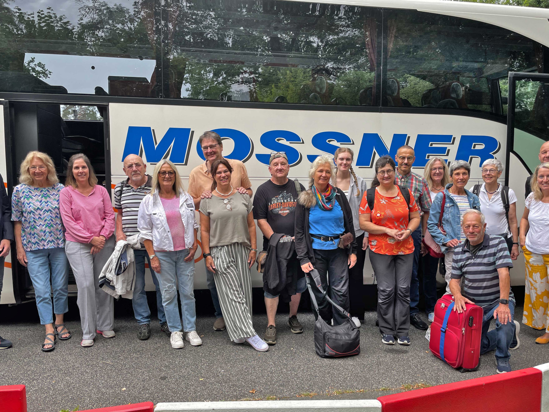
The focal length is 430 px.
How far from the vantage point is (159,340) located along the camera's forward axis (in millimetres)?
4551

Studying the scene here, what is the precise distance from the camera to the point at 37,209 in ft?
14.0

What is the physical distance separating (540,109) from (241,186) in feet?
12.3

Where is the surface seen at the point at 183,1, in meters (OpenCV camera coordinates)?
(-0.97, -2.17, 4.62)

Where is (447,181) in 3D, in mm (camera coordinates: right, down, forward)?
(2009, -281, 4959)

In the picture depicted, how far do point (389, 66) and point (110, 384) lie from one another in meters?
4.30

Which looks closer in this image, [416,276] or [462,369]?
[462,369]

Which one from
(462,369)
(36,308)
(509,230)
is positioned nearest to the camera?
(462,369)

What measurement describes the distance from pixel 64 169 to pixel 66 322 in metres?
2.28

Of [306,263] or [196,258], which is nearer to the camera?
[306,263]

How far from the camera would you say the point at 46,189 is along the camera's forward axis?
432 centimetres

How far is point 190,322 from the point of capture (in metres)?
4.48

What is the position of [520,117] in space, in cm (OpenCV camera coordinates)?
(298, -107, 516)

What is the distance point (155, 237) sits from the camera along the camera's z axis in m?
4.19

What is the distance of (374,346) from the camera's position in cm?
433

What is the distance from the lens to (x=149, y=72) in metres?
4.64

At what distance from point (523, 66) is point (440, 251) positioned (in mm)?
2589

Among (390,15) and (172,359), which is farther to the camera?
(390,15)

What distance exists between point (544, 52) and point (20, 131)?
6.17 m

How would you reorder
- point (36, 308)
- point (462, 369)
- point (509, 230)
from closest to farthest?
1. point (462, 369)
2. point (509, 230)
3. point (36, 308)

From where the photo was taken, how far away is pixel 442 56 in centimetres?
503

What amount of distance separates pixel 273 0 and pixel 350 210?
2.45 meters

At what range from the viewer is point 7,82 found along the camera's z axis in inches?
177
